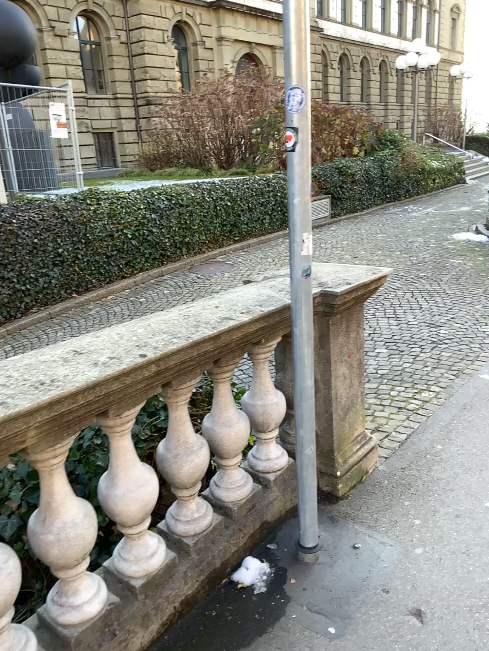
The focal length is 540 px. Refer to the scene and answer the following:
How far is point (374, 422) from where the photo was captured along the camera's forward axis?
3379 millimetres

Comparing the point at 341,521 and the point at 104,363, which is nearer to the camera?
the point at 104,363

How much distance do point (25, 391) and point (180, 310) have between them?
2.39 feet

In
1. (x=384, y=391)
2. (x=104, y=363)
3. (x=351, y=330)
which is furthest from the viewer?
(x=384, y=391)

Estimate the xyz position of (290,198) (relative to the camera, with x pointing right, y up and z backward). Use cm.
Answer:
(15, 39, -175)

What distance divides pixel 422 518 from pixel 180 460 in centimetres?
120

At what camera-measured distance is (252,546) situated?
87.9 inches

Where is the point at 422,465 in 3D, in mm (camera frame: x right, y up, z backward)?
(952, -781, -2855)

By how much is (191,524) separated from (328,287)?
1.13 m

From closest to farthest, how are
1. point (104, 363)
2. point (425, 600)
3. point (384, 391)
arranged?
point (104, 363)
point (425, 600)
point (384, 391)

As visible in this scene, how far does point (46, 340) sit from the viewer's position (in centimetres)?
161

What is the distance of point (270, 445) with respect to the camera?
2461 millimetres

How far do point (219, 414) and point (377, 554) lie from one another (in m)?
0.88

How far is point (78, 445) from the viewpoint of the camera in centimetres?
215

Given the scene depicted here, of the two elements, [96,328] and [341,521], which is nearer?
[96,328]

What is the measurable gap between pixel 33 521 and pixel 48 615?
331 mm

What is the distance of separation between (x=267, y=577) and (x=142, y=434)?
0.75 meters

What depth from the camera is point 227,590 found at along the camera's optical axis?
205cm

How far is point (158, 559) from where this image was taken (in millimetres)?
1856

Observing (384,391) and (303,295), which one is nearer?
(303,295)

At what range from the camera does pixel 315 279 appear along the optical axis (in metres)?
2.41

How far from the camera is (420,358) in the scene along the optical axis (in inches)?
174

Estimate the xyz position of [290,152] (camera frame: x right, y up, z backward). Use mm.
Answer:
(147, 519, -1683)
